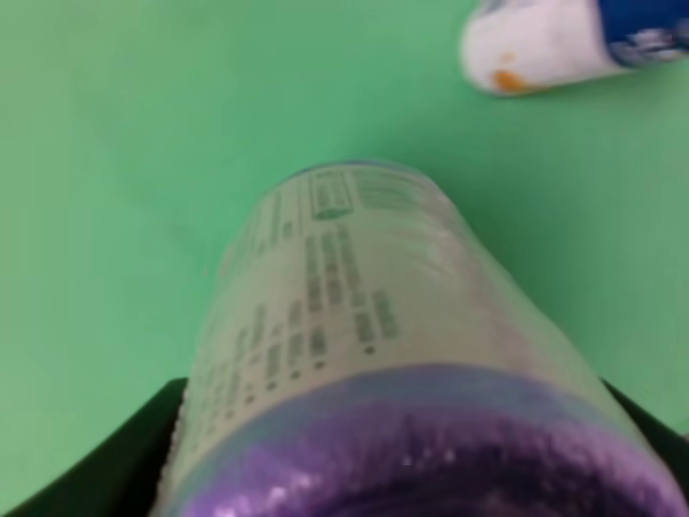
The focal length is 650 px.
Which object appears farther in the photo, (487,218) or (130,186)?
(487,218)

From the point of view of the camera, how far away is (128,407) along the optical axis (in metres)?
0.32

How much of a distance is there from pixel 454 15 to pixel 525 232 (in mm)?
127

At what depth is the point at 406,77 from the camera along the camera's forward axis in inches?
13.62

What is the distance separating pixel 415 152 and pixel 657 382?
227 mm

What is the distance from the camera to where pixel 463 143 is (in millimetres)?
362

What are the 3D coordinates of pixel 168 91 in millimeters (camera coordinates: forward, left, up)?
(308, 82, 77)

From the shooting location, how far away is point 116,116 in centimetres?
30.1

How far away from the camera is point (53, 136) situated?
29.3 centimetres

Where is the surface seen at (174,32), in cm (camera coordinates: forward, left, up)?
(30.6, 7.8, 10.3)

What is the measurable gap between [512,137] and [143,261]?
211 millimetres

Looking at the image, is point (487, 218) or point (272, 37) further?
point (487, 218)

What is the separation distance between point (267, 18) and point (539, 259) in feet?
0.67

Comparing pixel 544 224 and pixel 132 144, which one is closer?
pixel 132 144

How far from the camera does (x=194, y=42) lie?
1.013ft

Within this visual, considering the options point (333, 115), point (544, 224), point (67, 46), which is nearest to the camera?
point (67, 46)

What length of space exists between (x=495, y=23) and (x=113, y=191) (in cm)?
19.7

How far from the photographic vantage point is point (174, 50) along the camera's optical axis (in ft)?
1.01

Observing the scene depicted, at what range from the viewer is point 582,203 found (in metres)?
0.39

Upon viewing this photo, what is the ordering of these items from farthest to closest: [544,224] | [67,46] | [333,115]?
[544,224]
[333,115]
[67,46]

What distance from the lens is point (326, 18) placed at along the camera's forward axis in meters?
0.33

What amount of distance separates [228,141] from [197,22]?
0.184ft

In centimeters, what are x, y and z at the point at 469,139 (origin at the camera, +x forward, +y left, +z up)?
(36.3, -7.0, 6.4)
